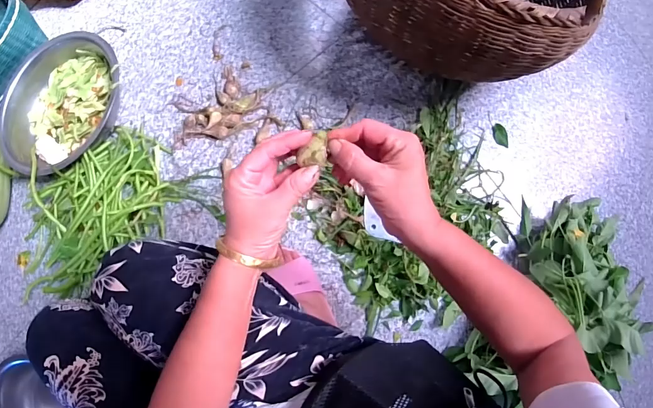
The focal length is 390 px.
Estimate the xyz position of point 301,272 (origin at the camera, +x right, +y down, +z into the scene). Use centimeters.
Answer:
(-4.3, 11.9, 66.4)

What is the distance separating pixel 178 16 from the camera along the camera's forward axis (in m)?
0.768

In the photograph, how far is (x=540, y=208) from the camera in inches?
29.03

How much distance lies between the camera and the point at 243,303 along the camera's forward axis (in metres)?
0.327

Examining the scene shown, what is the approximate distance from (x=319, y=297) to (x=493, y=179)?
1.379 ft

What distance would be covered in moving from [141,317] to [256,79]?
560 millimetres

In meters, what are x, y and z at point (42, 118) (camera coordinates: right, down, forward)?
(-0.637, -0.209, 0.697)

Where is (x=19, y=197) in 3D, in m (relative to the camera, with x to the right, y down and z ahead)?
(-0.712, -0.024, 0.697)

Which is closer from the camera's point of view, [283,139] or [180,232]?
[283,139]

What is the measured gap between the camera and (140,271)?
341 mm

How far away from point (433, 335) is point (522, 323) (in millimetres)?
418

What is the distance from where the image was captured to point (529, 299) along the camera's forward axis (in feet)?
1.016

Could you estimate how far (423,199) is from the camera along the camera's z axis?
0.311 metres

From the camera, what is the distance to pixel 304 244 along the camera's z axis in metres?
0.714

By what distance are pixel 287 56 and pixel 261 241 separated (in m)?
0.552

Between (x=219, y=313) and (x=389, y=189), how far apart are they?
0.174m

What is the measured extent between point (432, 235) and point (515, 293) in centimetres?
9.8

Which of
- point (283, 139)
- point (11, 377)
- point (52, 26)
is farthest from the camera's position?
point (52, 26)

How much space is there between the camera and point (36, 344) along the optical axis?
0.971ft

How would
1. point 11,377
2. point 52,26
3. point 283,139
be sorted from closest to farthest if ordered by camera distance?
point 283,139
point 11,377
point 52,26

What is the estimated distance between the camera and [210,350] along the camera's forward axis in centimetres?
29.7

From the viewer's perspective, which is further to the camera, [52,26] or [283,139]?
[52,26]
